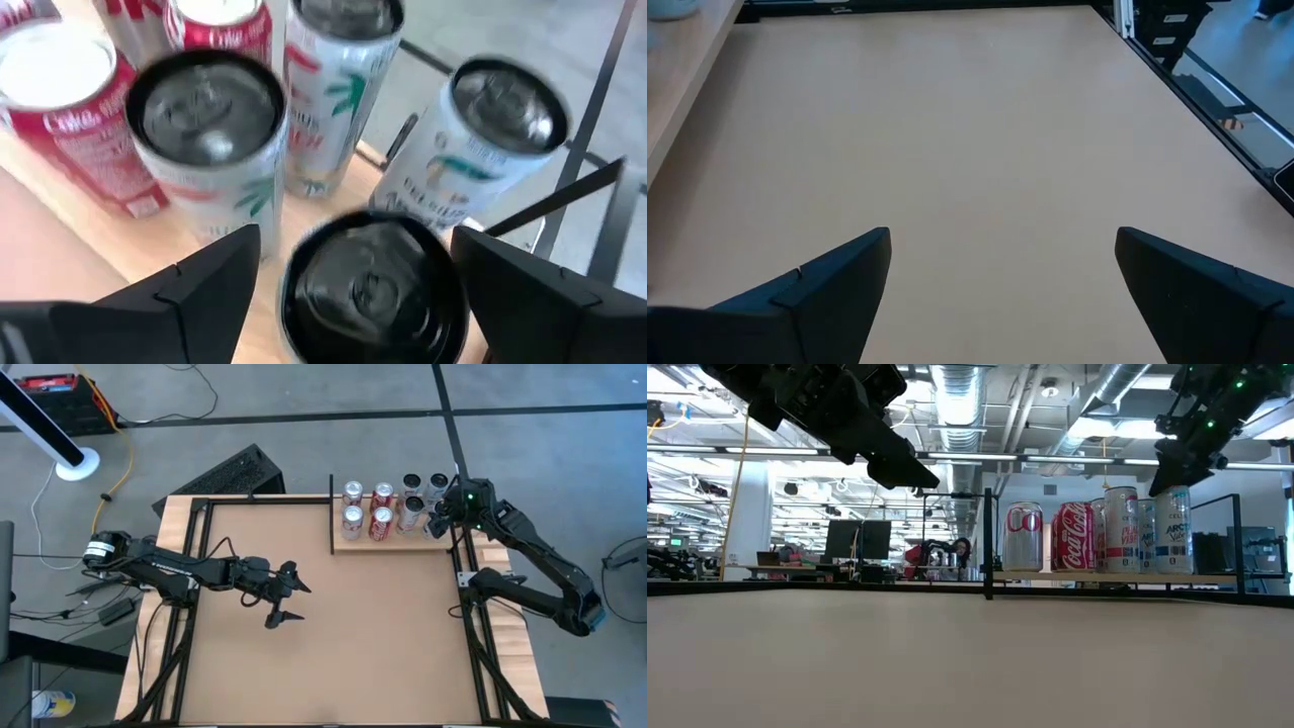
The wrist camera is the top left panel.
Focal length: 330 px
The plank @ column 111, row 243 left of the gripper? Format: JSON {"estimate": true}
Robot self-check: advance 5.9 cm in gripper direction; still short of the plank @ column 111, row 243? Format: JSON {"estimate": true}
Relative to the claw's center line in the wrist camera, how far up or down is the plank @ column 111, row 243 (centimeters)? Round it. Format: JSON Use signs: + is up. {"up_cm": -7}
